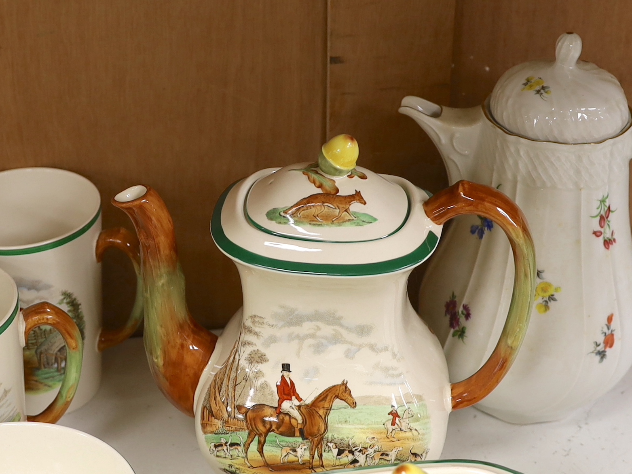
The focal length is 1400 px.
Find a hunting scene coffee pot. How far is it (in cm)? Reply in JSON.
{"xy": [318, 320], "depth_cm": 64.3}
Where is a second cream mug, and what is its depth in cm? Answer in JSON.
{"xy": [45, 263], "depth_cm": 71.9}
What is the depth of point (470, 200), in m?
0.64
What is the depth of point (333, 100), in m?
0.74
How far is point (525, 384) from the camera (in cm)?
72.8
